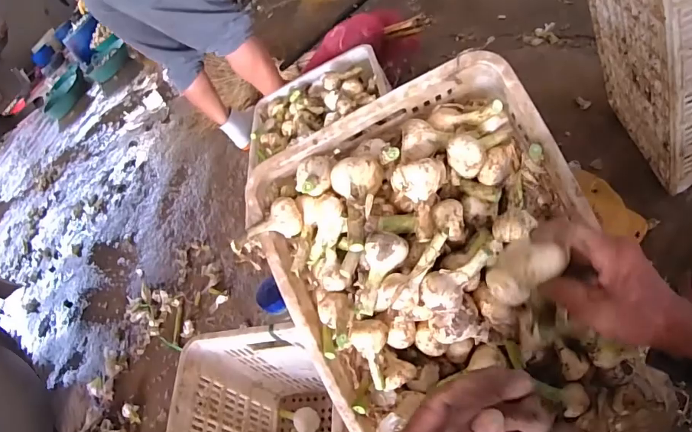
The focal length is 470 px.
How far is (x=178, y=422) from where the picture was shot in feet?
2.48

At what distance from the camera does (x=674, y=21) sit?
501mm

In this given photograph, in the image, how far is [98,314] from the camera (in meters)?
1.67

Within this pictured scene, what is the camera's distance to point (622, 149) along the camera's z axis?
954 millimetres

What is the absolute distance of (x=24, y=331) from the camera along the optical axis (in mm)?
2005

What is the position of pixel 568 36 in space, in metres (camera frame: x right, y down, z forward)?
(0.709, -0.575, 1.310)

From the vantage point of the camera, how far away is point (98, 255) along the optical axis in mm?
1969

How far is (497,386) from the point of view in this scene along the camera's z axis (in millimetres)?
275

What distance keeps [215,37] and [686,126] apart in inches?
52.03

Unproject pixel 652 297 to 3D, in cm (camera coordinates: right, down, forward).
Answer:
(22.0, 6.8, 28.8)

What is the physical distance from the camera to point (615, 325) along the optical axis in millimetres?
303

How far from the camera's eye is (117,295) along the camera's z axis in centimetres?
166.4

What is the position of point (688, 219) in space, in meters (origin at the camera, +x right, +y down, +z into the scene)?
(0.682, 0.029, 0.766)
